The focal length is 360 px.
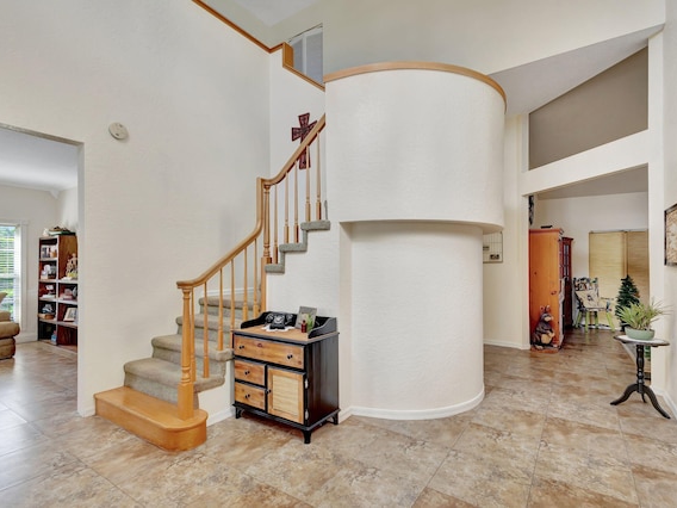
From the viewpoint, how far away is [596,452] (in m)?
2.52

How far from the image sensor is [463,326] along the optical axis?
3.27 m

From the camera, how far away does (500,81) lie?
450cm

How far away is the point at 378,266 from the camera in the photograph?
3134 mm

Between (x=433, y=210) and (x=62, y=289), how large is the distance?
6.65 meters

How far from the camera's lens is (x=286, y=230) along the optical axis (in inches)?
134

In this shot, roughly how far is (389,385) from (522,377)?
1.99 metres

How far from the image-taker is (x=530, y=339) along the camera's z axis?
5.67 m

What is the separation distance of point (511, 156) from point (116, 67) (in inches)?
203

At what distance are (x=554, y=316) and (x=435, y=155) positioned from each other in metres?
4.06

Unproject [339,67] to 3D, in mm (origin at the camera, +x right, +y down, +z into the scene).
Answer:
(11, -2942, 5711)

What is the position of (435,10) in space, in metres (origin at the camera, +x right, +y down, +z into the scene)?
(1.28, -3.20, 4.75)

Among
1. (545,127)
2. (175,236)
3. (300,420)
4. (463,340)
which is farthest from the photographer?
(545,127)

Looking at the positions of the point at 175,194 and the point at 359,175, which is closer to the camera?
the point at 359,175

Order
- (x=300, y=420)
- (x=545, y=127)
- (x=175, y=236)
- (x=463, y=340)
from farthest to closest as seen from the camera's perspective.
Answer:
(x=545, y=127), (x=175, y=236), (x=463, y=340), (x=300, y=420)

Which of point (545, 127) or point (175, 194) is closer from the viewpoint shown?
point (175, 194)

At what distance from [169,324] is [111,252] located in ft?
3.16

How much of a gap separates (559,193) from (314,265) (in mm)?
6548

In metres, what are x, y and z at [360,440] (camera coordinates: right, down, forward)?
(0.17, 1.41, 2.73)

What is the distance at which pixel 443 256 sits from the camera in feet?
10.3

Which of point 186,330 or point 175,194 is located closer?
point 186,330

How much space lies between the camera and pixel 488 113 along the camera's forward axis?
312 cm

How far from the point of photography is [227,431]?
9.53 ft
